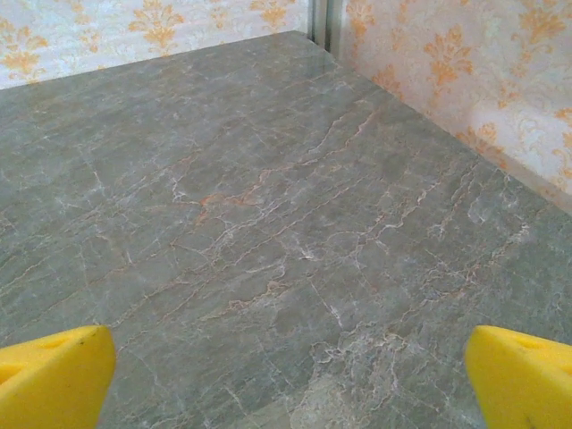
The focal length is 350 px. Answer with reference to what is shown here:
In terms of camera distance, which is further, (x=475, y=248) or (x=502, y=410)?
(x=475, y=248)

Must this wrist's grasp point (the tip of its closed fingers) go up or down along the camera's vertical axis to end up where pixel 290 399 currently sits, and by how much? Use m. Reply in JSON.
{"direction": "down", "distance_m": 0.048}

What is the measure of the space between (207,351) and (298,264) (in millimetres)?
67

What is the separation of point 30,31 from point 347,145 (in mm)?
336

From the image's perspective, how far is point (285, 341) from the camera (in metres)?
0.171

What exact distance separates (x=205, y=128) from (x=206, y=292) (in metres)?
0.165

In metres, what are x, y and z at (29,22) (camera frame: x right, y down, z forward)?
(-0.256, -0.186, 0.341)

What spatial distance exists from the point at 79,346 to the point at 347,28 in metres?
0.471

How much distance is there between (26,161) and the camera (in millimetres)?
273

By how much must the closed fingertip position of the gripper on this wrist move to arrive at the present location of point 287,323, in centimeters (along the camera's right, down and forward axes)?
(-0.2, 2.2, 8.4)

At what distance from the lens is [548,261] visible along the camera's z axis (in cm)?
20.2

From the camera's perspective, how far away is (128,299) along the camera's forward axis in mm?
188

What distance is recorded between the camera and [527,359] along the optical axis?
0.236 feet

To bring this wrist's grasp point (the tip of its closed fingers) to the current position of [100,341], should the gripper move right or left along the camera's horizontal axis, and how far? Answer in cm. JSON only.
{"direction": "left", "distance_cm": 4.9}

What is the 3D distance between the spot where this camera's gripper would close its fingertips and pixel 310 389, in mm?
77

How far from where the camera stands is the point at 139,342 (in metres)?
0.171

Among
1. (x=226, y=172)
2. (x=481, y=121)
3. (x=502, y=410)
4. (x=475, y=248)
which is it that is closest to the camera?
(x=502, y=410)

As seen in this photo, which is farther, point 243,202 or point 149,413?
point 243,202

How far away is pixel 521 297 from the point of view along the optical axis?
0.186 metres

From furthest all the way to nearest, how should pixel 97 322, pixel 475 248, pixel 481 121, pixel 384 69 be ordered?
pixel 384 69
pixel 481 121
pixel 475 248
pixel 97 322

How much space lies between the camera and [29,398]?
0.066m

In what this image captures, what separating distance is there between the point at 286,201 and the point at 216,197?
4.9cm

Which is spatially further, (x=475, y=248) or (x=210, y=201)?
(x=210, y=201)

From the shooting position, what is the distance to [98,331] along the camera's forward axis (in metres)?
0.088

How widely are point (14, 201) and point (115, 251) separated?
0.097 metres

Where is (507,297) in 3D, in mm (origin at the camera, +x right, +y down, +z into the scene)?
(117, 46, 187)

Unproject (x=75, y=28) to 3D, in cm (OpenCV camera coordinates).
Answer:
(-22.3, -19.1, 36.0)
